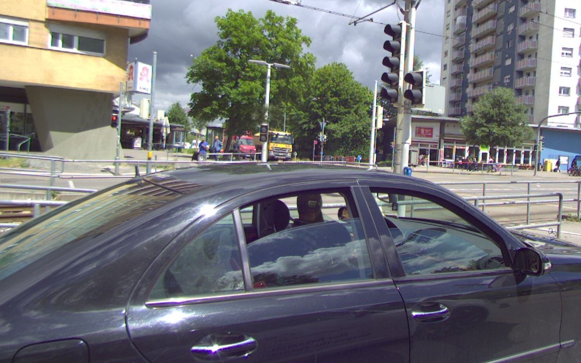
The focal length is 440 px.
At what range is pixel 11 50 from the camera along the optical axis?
72.5 feet

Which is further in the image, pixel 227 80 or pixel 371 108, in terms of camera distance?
pixel 227 80

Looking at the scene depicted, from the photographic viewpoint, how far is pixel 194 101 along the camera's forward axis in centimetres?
3186

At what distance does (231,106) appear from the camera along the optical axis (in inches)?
1210

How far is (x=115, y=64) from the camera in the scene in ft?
78.1

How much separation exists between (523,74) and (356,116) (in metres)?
28.0

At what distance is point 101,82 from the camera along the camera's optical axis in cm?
2366

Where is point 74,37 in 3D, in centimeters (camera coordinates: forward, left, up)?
(2309, 1106, 714)

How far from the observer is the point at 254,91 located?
28193 mm

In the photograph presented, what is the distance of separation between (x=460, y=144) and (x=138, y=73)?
150ft

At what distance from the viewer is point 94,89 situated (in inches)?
974

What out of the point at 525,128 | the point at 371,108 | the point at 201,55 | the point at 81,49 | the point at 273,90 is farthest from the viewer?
the point at 525,128

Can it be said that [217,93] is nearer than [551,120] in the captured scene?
Yes

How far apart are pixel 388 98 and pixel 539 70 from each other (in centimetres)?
6634

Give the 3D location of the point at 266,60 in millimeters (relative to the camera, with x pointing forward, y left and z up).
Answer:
(30080, 1615, 8058)

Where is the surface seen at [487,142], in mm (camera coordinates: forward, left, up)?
(47599, -22485, 4274)

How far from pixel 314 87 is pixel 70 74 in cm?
4293

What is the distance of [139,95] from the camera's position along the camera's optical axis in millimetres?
14141

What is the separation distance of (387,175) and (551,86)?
70395 mm

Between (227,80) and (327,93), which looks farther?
(327,93)

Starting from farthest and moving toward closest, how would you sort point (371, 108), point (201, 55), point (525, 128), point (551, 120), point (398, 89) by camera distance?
point (551, 120) > point (525, 128) > point (201, 55) > point (371, 108) > point (398, 89)

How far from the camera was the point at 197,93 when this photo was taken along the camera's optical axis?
32.4 meters

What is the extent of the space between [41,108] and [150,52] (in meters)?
13.1
